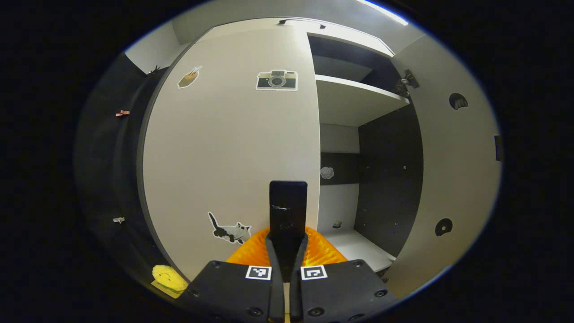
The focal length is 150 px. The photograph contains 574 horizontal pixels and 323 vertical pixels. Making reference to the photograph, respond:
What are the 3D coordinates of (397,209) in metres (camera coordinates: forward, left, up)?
(0.259, -0.278, -0.130)

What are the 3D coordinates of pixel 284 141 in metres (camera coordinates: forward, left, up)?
(0.154, 0.002, 0.028)

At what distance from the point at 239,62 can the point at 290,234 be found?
0.262m

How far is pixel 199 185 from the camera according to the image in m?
0.148

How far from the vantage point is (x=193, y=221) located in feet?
0.474

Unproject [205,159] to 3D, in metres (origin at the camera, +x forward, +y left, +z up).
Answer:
(0.150, 0.095, 0.006)

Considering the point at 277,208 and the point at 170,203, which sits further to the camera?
the point at 170,203

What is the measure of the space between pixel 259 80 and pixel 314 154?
0.436 ft

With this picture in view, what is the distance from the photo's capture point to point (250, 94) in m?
0.157

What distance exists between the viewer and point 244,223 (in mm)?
149

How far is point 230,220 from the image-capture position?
5.86 inches

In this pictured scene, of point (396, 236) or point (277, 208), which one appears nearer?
point (277, 208)

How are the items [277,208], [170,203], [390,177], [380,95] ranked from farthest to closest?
[390,177]
[380,95]
[170,203]
[277,208]

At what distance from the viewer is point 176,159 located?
0.146m

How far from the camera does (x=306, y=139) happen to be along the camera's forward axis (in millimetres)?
155

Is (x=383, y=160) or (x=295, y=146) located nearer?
(x=295, y=146)

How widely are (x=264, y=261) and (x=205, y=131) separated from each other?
0.164m

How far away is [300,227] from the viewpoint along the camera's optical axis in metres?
0.111

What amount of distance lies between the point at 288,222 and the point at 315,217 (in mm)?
48

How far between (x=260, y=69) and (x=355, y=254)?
53.6 centimetres

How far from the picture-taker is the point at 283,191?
4.46 inches

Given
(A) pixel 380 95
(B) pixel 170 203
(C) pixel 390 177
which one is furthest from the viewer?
(C) pixel 390 177

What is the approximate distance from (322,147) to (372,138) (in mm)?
170
